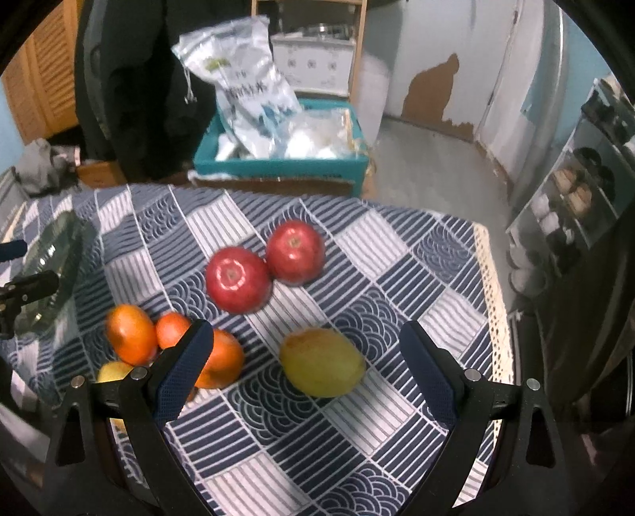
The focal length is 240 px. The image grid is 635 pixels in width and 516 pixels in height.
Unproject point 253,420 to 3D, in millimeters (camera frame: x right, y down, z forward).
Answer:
(-53, 163, 200)

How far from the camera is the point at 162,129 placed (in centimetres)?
53.1

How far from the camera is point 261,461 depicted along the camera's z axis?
0.17m

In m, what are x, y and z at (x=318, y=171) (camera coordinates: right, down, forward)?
(0.022, -0.164, 0.453)

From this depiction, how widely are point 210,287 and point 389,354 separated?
203mm

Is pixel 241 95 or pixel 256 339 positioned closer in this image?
pixel 256 339

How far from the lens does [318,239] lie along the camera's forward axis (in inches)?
10.28

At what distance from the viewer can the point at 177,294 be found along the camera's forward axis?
10.62 inches

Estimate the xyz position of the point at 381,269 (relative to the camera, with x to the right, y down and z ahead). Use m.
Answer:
(0.094, 0.016, 0.299)

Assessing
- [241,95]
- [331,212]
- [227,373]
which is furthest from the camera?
[241,95]

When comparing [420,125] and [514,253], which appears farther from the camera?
[420,125]

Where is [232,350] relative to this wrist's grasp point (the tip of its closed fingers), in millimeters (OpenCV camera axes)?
(-68, 47, 71)

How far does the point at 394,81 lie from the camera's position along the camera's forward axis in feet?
3.67

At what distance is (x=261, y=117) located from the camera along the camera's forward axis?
0.44m

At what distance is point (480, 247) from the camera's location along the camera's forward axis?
29.5cm

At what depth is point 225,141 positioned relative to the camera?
0.51 m

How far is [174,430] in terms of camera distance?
17.6 centimetres

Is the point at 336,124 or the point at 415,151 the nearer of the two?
the point at 336,124

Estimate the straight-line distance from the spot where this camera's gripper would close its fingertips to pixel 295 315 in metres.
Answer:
0.14

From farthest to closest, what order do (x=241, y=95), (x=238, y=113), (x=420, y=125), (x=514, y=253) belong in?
(x=420, y=125), (x=514, y=253), (x=238, y=113), (x=241, y=95)

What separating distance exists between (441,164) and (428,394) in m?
1.34

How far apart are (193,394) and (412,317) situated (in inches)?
10.30

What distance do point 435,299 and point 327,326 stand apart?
5.51 inches

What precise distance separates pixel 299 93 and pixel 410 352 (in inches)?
27.41

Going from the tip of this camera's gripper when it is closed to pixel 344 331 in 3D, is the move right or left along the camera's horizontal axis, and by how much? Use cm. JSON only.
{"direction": "right", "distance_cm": 4.0}

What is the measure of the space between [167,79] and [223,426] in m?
0.71

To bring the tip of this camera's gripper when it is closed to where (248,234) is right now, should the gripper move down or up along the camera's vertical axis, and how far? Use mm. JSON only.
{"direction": "up", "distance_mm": 66}
